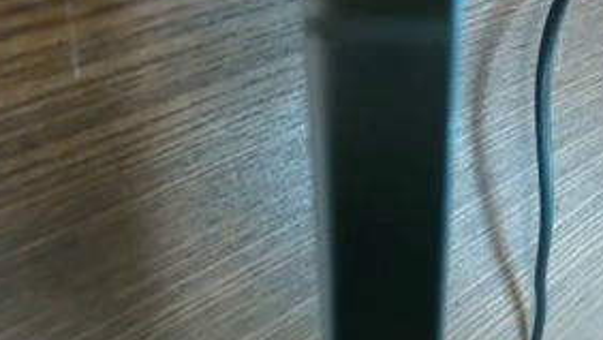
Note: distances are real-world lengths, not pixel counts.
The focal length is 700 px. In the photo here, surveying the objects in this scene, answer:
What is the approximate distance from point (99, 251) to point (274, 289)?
4.7 cm

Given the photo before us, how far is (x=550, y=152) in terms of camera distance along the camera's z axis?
0.213m

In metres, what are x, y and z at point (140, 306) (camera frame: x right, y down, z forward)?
(-0.031, 0.027, 0.143)

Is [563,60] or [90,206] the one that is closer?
[90,206]

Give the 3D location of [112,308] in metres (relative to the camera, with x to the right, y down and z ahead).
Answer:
(-0.036, 0.027, 0.139)

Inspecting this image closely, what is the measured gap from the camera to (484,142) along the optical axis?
19.5 cm

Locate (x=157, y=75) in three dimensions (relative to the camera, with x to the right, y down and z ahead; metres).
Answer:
(-0.024, -0.016, 0.124)

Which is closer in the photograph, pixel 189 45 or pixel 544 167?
pixel 189 45

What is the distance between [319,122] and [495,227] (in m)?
0.176

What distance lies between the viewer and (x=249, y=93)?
5.41 inches

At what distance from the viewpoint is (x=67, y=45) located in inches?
4.43

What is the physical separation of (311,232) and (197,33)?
2.35 inches

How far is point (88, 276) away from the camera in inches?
5.23

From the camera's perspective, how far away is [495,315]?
24.5 cm

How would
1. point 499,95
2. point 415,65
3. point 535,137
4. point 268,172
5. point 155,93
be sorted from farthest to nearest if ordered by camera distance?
point 535,137 > point 499,95 > point 268,172 > point 155,93 > point 415,65

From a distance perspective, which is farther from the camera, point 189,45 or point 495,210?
point 495,210

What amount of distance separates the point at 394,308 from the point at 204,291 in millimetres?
95

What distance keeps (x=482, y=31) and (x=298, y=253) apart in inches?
2.87

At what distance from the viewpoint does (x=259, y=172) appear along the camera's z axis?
0.148 m

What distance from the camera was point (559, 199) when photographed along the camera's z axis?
0.239m

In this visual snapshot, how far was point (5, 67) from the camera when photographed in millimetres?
108

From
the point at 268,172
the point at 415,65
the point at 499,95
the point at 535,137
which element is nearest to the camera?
the point at 415,65

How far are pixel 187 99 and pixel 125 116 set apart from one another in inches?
0.47
